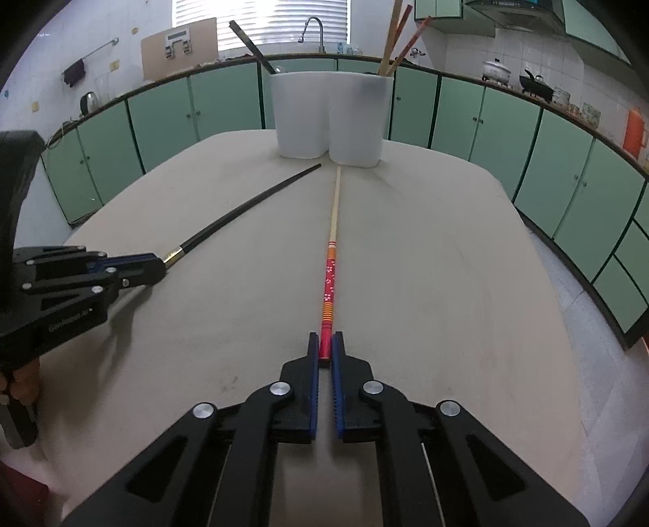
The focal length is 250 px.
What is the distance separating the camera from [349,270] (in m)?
0.161

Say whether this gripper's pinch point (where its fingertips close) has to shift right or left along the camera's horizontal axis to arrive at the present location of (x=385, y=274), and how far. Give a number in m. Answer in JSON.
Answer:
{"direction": "right", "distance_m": 0.039}

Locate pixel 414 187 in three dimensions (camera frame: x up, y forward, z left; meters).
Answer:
(0.100, 0.255, -0.101)

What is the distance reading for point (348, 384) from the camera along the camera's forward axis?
0.081 metres

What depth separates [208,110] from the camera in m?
1.152

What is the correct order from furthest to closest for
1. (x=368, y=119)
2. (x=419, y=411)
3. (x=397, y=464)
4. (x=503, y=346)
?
(x=368, y=119) → (x=503, y=346) → (x=419, y=411) → (x=397, y=464)

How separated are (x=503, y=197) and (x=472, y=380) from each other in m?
0.278

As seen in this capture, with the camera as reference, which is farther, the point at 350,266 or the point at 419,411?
the point at 350,266

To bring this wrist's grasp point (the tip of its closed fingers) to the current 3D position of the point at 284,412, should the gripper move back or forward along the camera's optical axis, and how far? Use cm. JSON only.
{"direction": "back", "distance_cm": 6.0}

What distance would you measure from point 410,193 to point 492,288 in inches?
5.39

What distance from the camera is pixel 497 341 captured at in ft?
0.395

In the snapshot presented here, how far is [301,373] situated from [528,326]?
15.3cm

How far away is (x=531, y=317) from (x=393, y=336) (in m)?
0.111

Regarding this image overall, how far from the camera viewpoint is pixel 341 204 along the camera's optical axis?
22.0 cm

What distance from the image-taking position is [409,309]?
0.139 m

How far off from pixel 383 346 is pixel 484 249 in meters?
0.135

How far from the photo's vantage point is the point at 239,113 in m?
1.242

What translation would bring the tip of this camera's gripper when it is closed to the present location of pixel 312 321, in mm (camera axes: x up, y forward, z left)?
(12, 5, 8)

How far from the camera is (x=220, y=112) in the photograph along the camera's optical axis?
3.907ft

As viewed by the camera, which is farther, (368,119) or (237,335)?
(368,119)

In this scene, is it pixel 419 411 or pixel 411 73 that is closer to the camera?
pixel 419 411

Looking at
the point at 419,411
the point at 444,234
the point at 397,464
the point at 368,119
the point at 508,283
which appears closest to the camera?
the point at 397,464

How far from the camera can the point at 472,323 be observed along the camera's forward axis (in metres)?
0.130

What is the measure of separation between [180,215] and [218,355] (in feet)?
0.551

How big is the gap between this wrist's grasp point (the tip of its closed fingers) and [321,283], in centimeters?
4.0

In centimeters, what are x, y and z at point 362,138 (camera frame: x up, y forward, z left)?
(16.1, 25.9, -4.5)

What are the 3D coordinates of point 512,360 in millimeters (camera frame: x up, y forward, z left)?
(-50, 111, -112)
